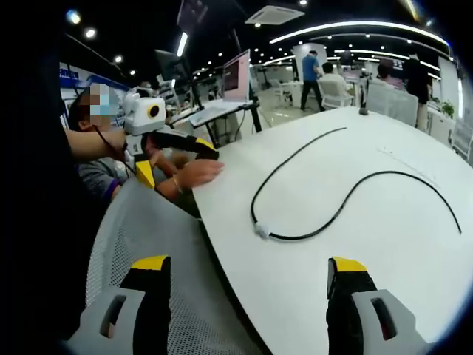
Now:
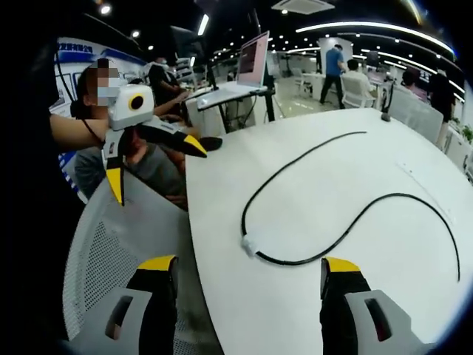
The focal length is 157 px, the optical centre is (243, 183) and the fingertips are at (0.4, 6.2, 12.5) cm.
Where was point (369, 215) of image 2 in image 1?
[360, 191]
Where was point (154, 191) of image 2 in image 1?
[164, 199]
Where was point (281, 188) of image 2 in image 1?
[280, 183]
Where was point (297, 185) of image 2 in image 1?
[292, 179]
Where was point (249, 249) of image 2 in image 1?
[262, 233]
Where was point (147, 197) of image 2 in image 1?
[159, 203]
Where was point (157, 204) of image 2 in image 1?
[169, 209]
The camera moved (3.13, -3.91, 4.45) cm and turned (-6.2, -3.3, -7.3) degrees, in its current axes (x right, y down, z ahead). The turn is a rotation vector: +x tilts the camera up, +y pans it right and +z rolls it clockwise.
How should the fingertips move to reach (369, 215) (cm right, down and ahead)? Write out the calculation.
Match in image 1: (360, 191)
Lens distortion: too large to triangulate
Depth ≈ 22.4 cm
Right of the camera ≈ 24.4 cm
Down from the camera ≈ 6.2 cm
From the fingertips = (right, down, depth) − fingertips = (24.4, 6.2, 22.4) − (0.4, 6.2, 12.5) = (24.0, 0.0, 9.9) cm
Would closing now pinch that exact spot? no
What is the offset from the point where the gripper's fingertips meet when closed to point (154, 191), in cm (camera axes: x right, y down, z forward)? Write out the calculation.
Match in image 1: (164, 199)
Lens distortion: too large to triangulate
Depth ≈ 30.3 cm
Right of the camera ≈ -19.3 cm
Down from the camera ≈ 1.8 cm
From the fingertips = (right, down, depth) − fingertips = (-19.3, 1.8, 30.3) − (0.4, 6.2, 12.5) = (-19.7, -4.4, 17.8) cm
Would closing now pinch that exact spot? no
